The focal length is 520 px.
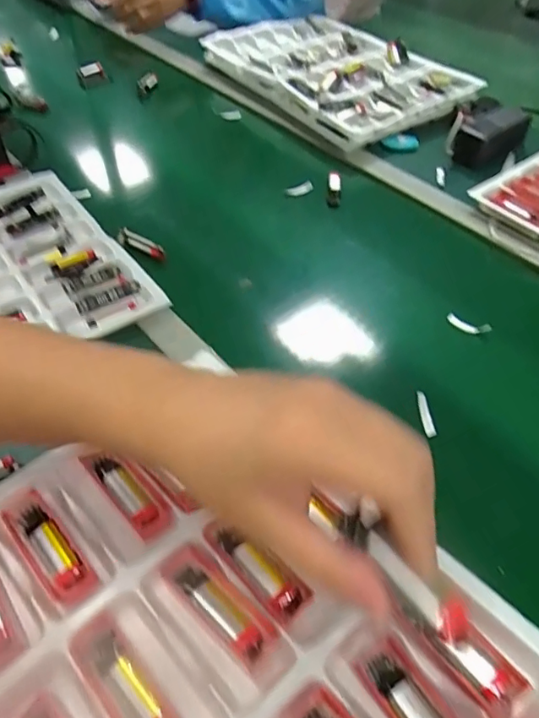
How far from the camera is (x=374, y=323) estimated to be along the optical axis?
1075mm

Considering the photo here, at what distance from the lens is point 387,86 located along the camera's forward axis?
0.96 m

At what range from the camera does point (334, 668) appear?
312 millimetres

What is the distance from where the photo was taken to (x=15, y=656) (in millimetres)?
301

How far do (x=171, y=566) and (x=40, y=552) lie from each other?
0.09 meters

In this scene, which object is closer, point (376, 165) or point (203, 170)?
point (376, 165)

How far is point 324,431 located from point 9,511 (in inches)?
10.37

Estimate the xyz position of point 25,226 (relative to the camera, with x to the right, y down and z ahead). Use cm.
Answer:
(-31.8, -17.3, 68.3)

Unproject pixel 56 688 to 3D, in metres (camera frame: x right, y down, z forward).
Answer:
(-0.118, 0.183, 0.290)

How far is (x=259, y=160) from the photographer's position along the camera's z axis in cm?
146.0

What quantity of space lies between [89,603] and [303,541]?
174 millimetres

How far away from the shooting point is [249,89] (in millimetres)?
983

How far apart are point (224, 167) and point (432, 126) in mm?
731

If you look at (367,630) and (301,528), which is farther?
(367,630)

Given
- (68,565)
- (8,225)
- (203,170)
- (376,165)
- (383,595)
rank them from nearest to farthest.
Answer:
(383,595)
(68,565)
(8,225)
(376,165)
(203,170)

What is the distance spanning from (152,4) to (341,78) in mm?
488

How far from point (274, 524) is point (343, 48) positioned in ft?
3.73

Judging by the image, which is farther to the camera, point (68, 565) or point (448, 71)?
point (448, 71)

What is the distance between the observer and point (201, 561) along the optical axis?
33.8 centimetres

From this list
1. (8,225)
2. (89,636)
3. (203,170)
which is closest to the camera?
(89,636)

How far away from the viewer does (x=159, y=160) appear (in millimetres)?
1472

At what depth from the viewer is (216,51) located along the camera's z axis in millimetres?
1097

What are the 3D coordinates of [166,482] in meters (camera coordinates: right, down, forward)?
(-0.073, 0.088, 0.373)
